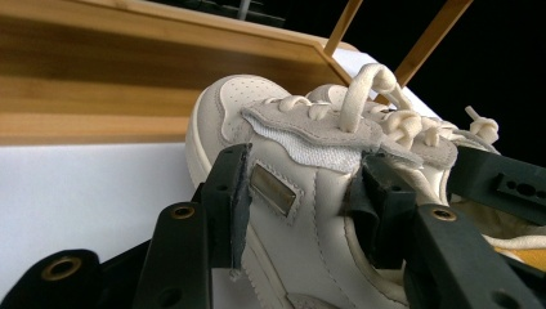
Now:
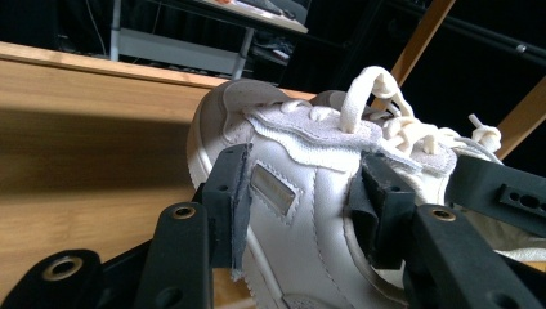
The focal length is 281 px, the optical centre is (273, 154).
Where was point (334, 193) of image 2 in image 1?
moved
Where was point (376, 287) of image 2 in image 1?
moved
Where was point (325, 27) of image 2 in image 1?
out of view
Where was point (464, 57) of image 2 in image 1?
out of view
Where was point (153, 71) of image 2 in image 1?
out of view
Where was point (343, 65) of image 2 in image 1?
out of view
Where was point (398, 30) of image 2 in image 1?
out of view
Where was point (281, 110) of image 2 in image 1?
moved
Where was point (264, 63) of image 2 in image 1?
out of view
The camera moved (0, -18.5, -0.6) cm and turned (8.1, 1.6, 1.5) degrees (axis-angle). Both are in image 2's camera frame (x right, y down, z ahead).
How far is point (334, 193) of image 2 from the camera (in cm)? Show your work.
Match in image 1: it moved, so can't triangulate
Depth ≈ 8.8 cm
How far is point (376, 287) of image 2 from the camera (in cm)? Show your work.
Match in image 1: it moved, so can't triangulate
Depth ≈ 7.8 cm
